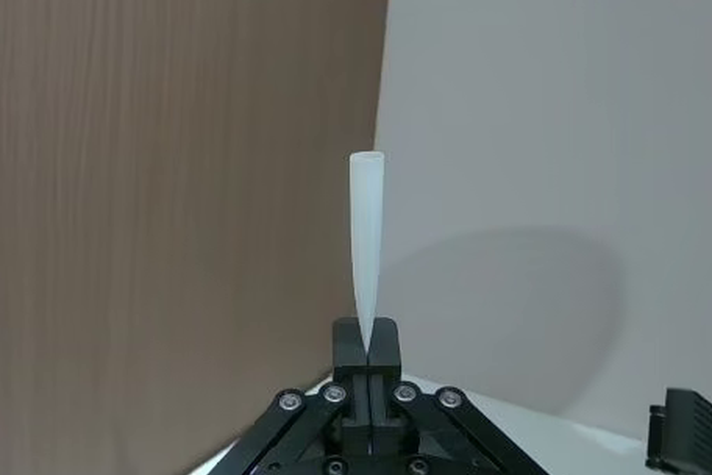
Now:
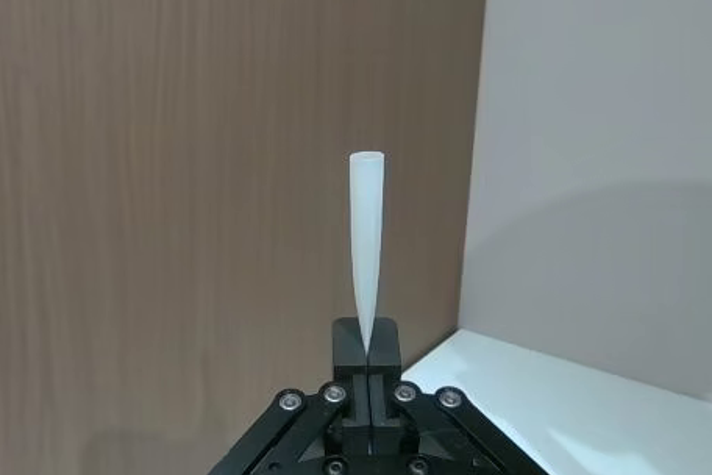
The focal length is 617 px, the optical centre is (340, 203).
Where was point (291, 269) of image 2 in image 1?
[197, 296]
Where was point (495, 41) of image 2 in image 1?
[388, 100]
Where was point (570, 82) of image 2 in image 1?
[450, 138]
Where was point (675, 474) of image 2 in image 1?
out of view
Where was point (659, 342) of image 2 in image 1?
[523, 367]
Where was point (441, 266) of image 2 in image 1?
[336, 299]
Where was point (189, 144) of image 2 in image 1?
[112, 182]
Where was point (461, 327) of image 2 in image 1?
hidden
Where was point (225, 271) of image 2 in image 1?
[138, 294]
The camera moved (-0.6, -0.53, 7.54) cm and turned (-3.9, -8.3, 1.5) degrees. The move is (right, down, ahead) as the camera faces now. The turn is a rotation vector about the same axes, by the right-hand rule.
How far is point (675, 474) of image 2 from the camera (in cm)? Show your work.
Match in image 1: out of view, so can't triangulate
Depth: about 55.6 cm
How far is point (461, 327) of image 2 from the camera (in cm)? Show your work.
Match in image 1: hidden, so can't triangulate
Depth: about 83.2 cm
